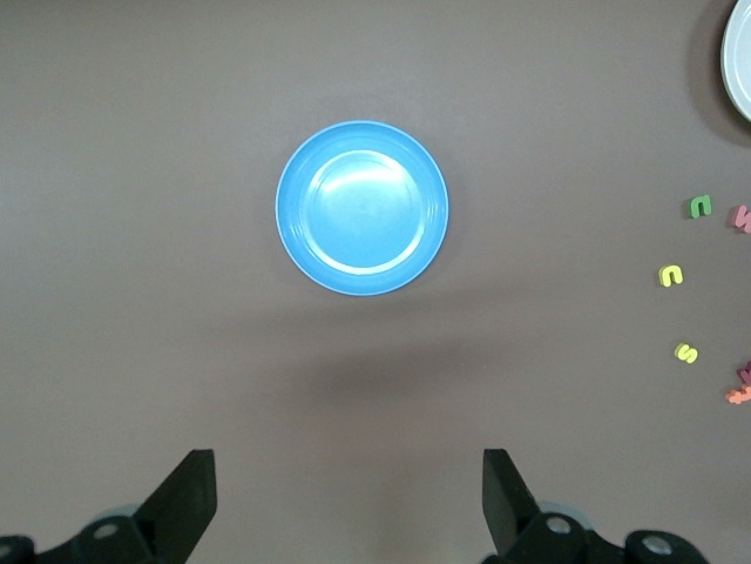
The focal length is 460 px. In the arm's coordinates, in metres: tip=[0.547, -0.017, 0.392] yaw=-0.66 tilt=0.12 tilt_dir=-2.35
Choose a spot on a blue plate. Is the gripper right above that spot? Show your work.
Blue plate: pixel (363, 207)
Spot straight below the gripper: (375, 271)
Gap right in the image ≈ -0.013 m
Gap up in the image ≈ 0.075 m
Image right, in the arm's axes = (cos(yaw), sin(yaw)) = (cos(-0.66), sin(-0.66)) = (0.790, -0.613)
Image up, in the arm's axes = (-sin(yaw), cos(yaw)) = (0.613, 0.790)
Move = gap right · image right + gap up · image up = -0.013 · (0.790, -0.613) + 0.075 · (0.613, 0.790) = (0.036, 0.067) m
New position = tip + move = (0.547, -0.017) + (0.036, 0.067) = (0.583, 0.050) m
Length of the move = √(0.036² + 0.067²) = 0.076 m
Lined up (within 0.02 m)? 0.076 ≥ 0.02, so no
